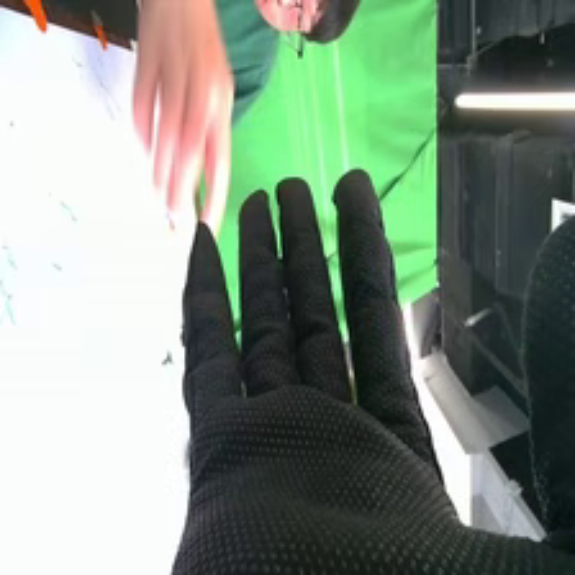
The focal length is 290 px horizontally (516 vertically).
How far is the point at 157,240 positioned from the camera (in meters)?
0.320

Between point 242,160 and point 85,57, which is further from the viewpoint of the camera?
point 242,160

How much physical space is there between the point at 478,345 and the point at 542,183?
1039 mm

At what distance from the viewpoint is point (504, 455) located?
91.28 inches

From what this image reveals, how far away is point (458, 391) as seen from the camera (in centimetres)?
277.0

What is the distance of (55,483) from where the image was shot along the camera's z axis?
0.522ft

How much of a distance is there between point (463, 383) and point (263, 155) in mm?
2457

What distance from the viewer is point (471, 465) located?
7.903 feet

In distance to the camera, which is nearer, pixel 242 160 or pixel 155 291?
pixel 155 291

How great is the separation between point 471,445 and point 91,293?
9.542 feet

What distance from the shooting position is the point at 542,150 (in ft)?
5.709

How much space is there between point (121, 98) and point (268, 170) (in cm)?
107.9

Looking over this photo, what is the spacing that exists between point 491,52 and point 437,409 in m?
1.762

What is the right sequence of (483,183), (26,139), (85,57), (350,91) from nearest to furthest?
(26,139) → (85,57) → (350,91) → (483,183)

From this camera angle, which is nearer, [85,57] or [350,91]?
[85,57]

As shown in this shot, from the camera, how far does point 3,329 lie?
0.144 meters

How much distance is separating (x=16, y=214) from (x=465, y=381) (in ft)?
10.434

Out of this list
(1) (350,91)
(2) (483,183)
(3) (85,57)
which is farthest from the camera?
(2) (483,183)

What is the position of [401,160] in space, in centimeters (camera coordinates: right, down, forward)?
(53.0, -33.4, 137.7)

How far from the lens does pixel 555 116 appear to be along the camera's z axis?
1.724m

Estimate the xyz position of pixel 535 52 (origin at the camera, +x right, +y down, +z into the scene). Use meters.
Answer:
(1.634, -0.873, 1.920)

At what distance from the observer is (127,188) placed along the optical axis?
272 millimetres

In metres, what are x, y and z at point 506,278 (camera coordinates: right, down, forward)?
(1.561, -0.026, 2.071)
